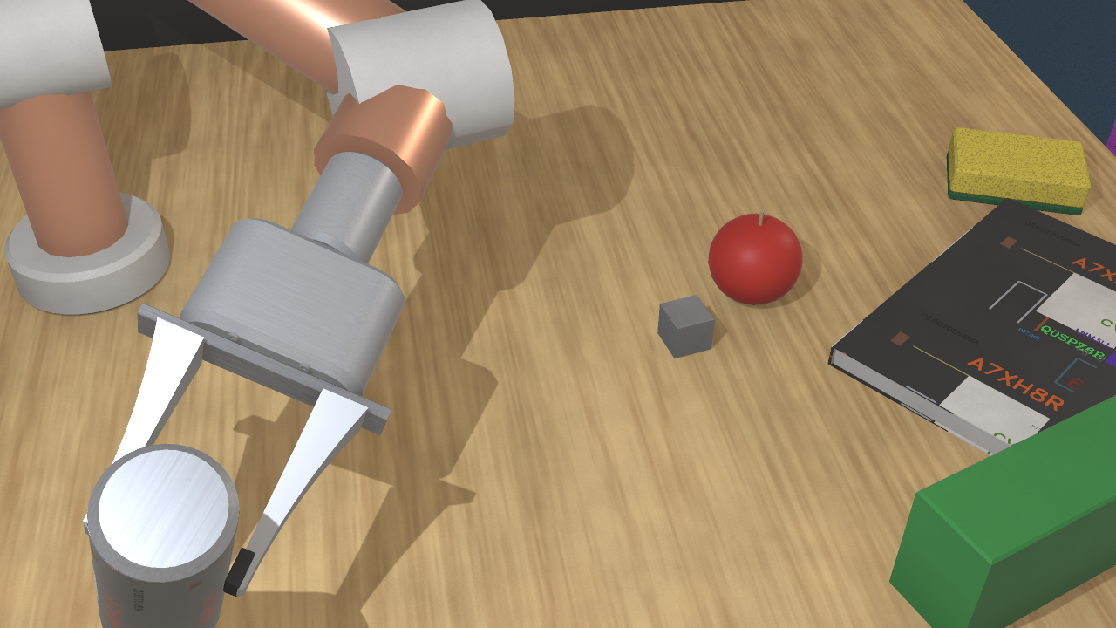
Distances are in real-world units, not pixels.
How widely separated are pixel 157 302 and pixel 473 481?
0.888 ft

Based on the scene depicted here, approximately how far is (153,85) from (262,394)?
1.345 ft

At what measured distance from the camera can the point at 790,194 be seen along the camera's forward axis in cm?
89.0

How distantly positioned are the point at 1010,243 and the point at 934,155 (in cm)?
13.7

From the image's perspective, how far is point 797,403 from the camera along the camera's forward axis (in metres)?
0.722

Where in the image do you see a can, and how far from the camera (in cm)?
(162, 538), 42.6 cm

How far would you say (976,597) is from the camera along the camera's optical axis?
1.831 feet

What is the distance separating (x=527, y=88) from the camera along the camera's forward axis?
3.311ft

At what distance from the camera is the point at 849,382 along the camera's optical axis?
0.736 metres

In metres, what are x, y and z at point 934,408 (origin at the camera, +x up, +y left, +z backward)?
(-0.056, -0.224, -0.706)

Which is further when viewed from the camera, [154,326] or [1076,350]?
[1076,350]

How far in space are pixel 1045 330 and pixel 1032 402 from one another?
0.232 ft

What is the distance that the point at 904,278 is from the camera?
81.5cm

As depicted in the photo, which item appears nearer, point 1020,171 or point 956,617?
point 956,617

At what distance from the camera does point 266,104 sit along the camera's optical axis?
3.240 ft

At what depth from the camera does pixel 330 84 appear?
25.00 inches

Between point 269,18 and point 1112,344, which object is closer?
point 269,18

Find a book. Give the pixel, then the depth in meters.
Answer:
(996, 331), 0.749 meters

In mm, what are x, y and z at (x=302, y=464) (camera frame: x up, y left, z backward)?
(-65, 111, -515)
